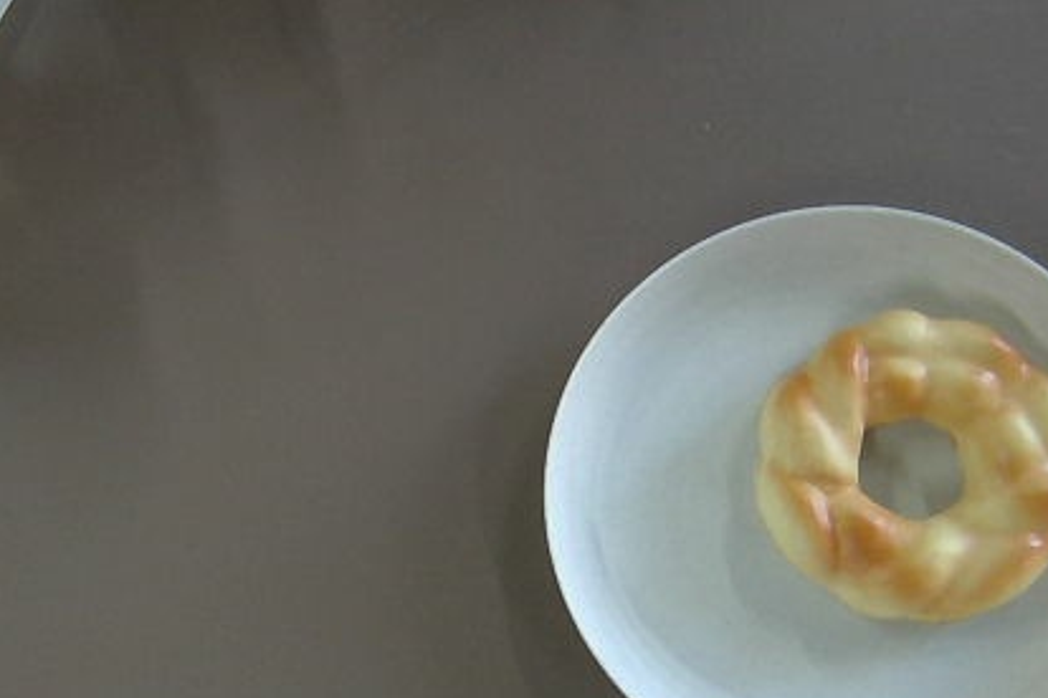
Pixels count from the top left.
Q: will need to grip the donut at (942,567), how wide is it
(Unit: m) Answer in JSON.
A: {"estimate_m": 0.101}
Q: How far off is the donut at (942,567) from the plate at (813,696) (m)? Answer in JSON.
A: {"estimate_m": 0.061}
